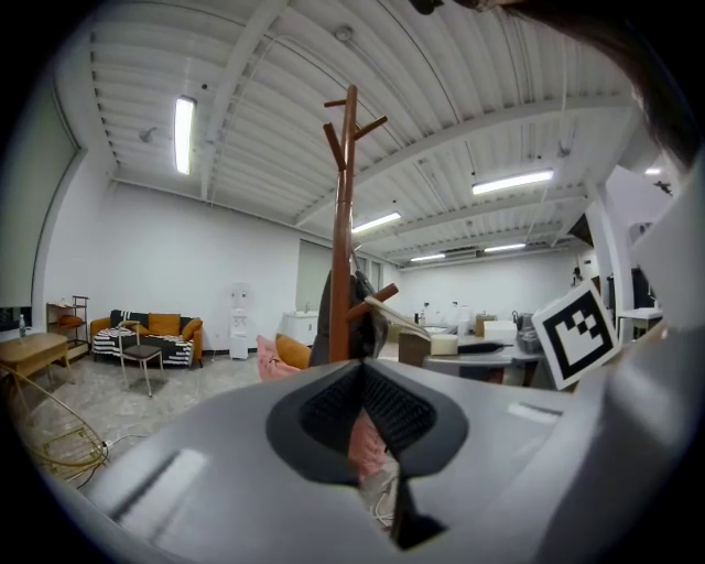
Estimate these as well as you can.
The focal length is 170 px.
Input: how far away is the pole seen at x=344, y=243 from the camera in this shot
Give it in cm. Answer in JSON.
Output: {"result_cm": 26.9}
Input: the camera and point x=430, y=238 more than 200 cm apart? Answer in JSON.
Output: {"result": true}
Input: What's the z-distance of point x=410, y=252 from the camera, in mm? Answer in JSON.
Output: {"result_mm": 4842}
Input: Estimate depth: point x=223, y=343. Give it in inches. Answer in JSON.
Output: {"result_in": 91.1}
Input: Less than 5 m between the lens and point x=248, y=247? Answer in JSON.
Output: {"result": true}
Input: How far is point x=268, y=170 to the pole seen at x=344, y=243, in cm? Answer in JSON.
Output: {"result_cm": 260.1}
